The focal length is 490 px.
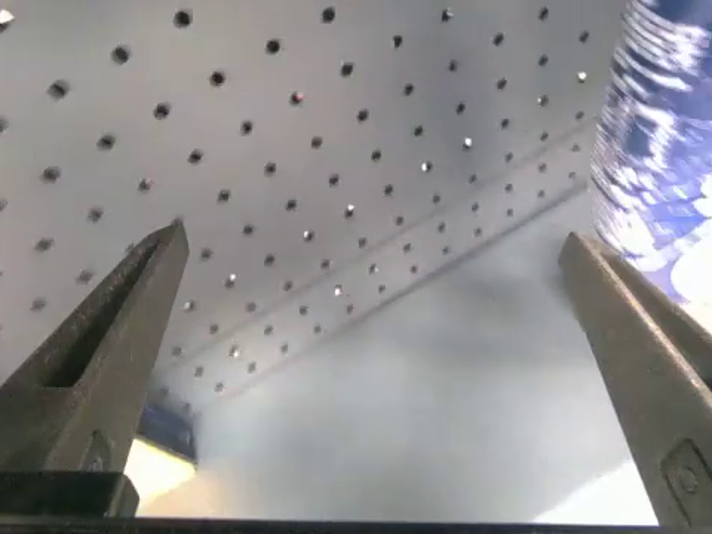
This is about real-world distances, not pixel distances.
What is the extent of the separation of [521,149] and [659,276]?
4.43 inches

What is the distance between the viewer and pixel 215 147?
0.206m

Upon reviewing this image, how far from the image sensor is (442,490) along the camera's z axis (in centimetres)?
25.5

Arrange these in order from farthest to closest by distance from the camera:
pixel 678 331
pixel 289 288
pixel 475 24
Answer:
pixel 289 288
pixel 475 24
pixel 678 331

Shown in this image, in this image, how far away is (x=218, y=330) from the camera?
280 millimetres

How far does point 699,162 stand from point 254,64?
158mm

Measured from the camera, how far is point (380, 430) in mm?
282

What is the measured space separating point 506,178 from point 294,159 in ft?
0.449

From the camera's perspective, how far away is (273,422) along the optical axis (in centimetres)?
30.3

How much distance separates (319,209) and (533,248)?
6.06 inches

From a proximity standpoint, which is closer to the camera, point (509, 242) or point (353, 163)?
point (353, 163)

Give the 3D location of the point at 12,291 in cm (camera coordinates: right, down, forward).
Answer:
(-15.0, 1.1, 20.8)

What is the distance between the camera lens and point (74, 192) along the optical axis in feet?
0.629

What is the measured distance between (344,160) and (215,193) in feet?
0.209

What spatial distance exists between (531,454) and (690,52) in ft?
0.643

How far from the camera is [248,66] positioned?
18.9cm

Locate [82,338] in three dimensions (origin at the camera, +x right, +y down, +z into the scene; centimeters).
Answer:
(-4.9, 1.3, 8.6)

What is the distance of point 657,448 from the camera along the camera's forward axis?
90 millimetres

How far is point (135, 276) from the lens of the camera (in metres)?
0.103

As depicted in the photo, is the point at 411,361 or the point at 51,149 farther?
the point at 411,361

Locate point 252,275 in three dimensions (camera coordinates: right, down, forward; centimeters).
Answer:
(-5.5, 0.4, 26.3)

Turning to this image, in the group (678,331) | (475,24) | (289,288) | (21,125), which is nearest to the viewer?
(678,331)

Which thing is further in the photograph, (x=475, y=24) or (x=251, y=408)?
(x=251, y=408)
